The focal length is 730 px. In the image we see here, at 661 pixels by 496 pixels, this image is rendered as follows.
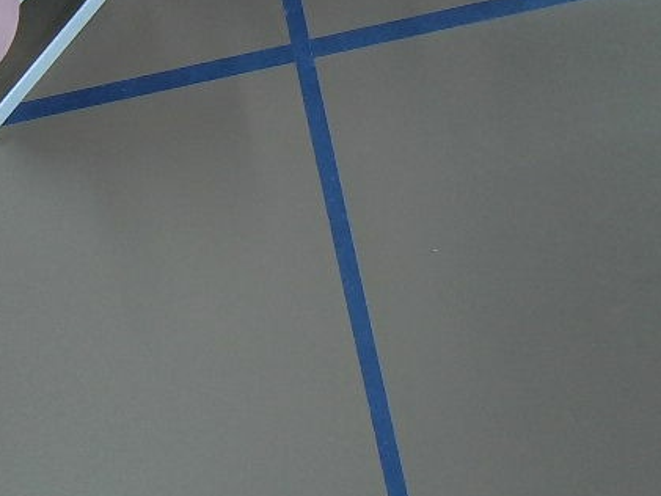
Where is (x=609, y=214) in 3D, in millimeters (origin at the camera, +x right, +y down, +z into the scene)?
(142, -17, 380)

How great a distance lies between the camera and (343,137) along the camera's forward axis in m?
0.376

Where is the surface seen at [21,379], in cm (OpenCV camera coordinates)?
(-16.0, 6.8, 37.1)

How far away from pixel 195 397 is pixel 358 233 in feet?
0.392

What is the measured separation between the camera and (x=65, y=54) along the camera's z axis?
37.1 cm

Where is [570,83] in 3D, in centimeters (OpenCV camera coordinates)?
(12.2, -8.4, 37.9)

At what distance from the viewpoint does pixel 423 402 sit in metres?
0.378

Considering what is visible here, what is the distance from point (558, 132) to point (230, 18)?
0.178m

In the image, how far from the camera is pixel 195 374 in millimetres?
374

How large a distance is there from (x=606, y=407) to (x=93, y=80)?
0.312 metres

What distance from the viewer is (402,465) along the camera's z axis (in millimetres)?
377

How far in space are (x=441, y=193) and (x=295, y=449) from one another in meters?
0.151

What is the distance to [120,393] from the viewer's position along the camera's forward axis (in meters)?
0.373

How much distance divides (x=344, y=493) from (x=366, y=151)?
0.576 ft

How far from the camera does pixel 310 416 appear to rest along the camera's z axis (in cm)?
37.6

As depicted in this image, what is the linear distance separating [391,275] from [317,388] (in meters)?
0.069

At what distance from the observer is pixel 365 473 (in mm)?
377

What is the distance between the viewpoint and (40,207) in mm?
371
